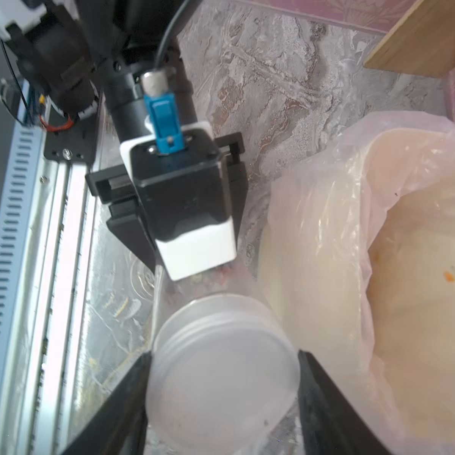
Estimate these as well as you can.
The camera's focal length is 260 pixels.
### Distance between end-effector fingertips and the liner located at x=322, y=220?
about 0.135 m

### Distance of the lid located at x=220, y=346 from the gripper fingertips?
about 0.022 m

